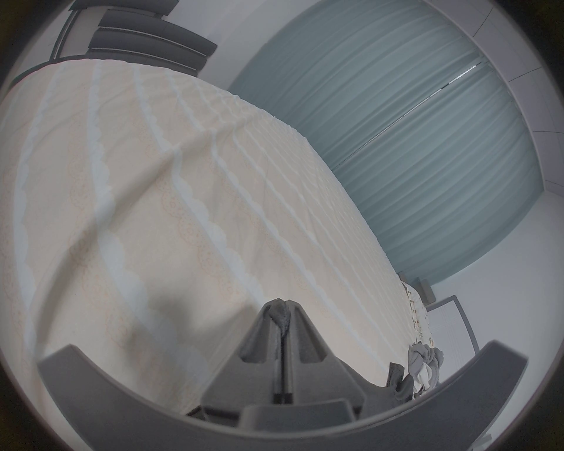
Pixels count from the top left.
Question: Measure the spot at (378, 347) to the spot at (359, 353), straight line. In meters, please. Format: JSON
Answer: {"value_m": 0.114}

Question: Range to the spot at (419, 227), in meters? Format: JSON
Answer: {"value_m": 1.177}

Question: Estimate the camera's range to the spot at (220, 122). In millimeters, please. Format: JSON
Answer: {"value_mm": 247}

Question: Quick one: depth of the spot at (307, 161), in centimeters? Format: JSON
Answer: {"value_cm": 59.6}

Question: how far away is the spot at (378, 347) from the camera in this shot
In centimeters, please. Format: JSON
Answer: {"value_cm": 24.1}

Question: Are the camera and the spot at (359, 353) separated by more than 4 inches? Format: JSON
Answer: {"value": true}

